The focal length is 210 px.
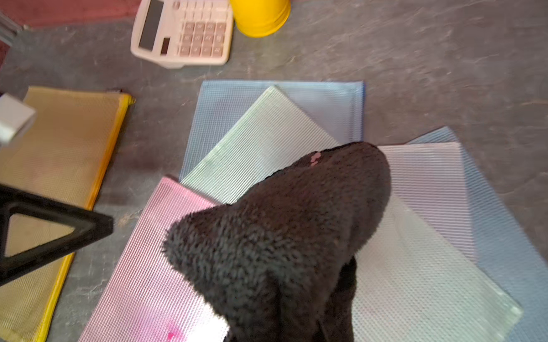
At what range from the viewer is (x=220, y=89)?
0.330 m

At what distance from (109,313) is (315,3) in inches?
19.82

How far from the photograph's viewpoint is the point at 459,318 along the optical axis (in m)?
0.194

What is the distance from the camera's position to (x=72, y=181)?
0.340 metres

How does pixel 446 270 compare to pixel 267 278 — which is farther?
pixel 446 270

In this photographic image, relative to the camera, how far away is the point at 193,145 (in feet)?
1.027

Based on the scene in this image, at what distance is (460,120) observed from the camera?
0.244 meters

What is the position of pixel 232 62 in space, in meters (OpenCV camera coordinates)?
(-0.065, -0.162, 0.339)

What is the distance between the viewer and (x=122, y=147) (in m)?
0.340

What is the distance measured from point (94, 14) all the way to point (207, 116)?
1.190 feet

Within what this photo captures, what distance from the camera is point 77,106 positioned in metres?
0.385

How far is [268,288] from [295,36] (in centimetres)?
35.3

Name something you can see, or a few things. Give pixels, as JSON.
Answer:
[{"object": "dark fuzzy cloth", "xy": [276, 230]}]

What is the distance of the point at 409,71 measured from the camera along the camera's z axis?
0.273 m

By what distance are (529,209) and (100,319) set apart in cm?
50.3

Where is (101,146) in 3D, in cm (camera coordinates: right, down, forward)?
(-27.7, -3.7, 34.8)

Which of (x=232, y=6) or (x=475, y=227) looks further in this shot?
(x=232, y=6)

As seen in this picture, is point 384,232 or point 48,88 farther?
point 48,88
